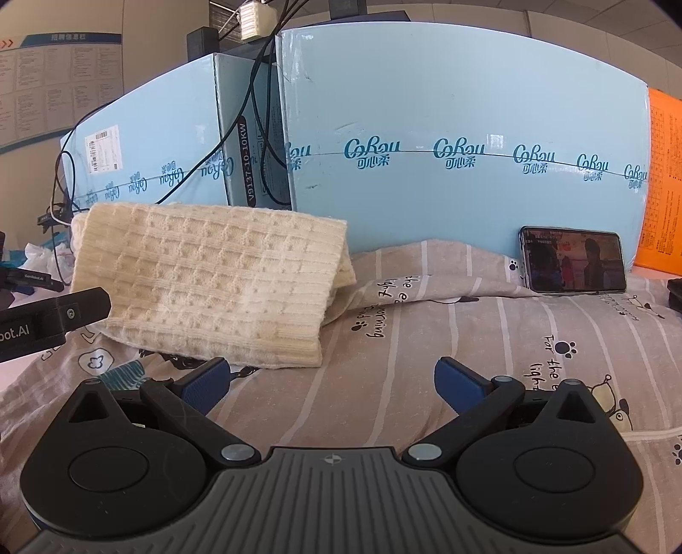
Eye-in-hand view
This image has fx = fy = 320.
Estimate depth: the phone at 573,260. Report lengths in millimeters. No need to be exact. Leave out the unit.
285
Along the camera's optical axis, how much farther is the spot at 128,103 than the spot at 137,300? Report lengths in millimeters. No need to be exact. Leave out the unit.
104
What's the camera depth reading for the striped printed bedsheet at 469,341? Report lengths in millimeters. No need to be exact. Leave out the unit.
222
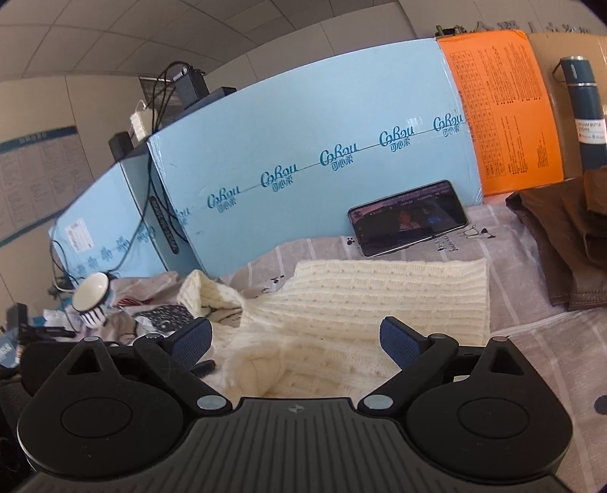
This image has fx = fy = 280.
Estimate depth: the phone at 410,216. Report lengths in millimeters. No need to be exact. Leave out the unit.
370
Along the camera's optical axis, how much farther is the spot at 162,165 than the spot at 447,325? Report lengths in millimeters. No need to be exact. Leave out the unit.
211
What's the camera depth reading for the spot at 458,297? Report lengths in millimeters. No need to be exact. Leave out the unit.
205
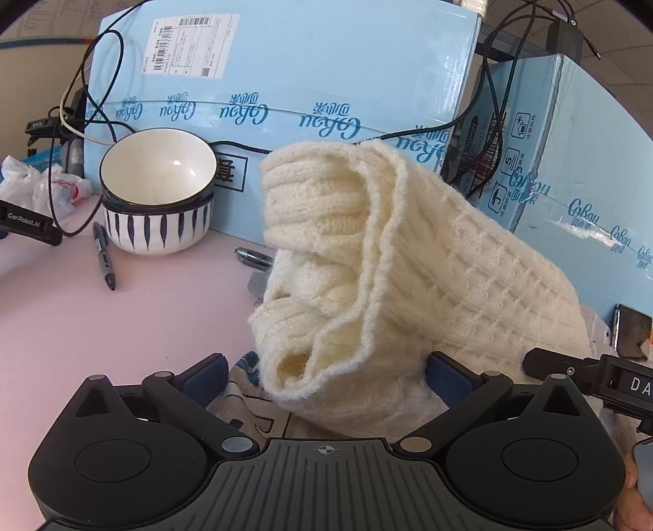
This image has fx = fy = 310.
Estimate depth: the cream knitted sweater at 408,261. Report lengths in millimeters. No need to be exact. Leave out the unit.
98
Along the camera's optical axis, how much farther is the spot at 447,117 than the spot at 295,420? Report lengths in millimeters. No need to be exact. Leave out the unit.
91
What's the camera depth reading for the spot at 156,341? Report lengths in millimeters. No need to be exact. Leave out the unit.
175
